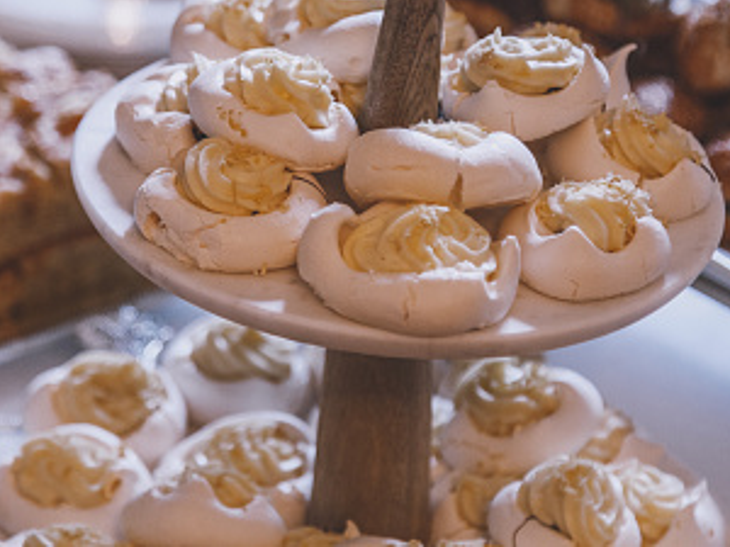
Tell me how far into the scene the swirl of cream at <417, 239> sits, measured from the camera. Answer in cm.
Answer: About 73.9 centimeters.
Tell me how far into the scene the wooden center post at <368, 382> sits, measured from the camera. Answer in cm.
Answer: About 82.8 centimeters.
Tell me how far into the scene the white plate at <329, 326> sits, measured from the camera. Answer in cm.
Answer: About 72.7 centimeters.
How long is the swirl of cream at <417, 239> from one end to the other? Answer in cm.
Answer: About 4.8 centimeters, I think.
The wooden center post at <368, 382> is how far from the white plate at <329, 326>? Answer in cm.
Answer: Close to 10.6 centimeters.
